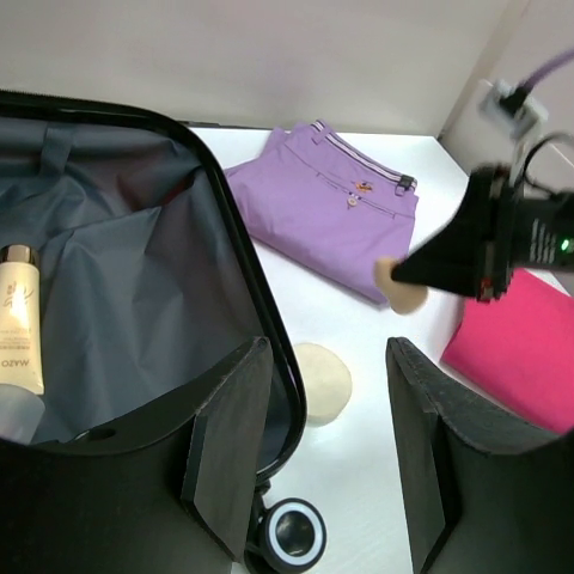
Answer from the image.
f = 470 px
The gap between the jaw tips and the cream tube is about 36.1 cm.
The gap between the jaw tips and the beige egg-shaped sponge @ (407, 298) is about 28.0 cm.
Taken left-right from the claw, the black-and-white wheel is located 3.6 cm left.
